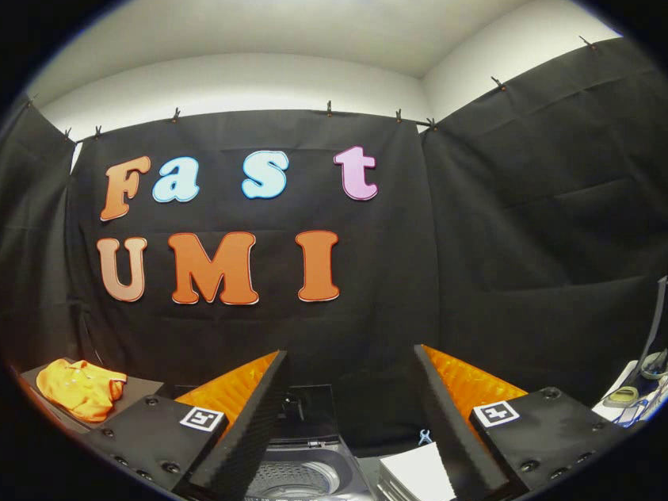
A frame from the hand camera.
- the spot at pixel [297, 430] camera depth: 0.507 meters
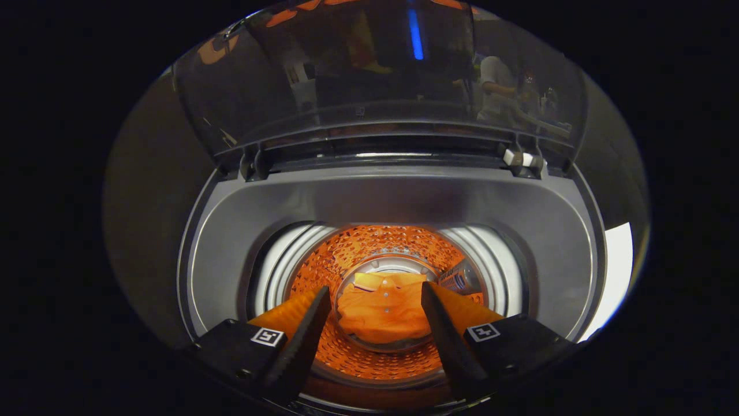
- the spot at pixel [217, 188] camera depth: 0.156 meters
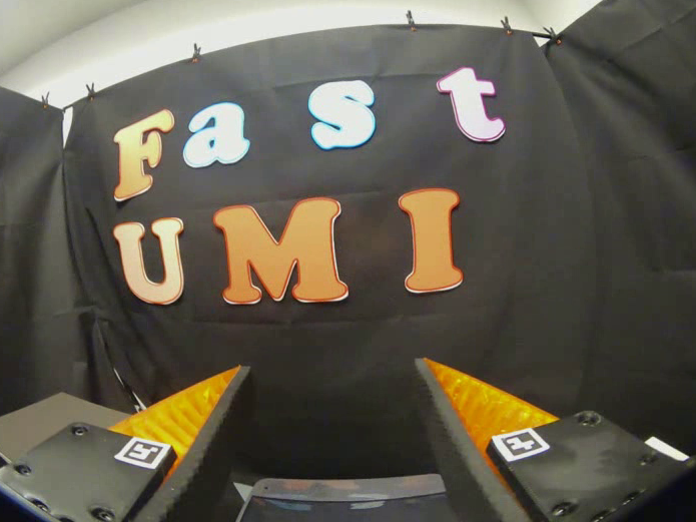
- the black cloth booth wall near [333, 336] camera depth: 0.907 meters
